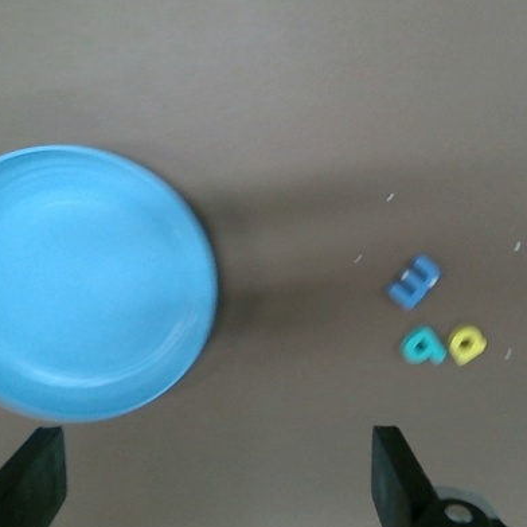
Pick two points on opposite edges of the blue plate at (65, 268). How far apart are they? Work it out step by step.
Physical span ≈ 19.8 cm
Edge pixels: (65, 145), (65, 420)
Span in the image = 420 − 145 = 275 px
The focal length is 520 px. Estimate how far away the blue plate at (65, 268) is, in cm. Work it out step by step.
Distance = focal length × physical span ÷ span in the image = 520 × 19.8 ÷ 275 = 37.4 cm
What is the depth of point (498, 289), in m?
0.400
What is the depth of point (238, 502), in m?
0.428
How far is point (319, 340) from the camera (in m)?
0.401
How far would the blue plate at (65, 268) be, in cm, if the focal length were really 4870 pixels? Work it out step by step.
Distance = focal length × physical span ÷ span in the image = 4870 × 19.8 ÷ 275 = 350.6 cm
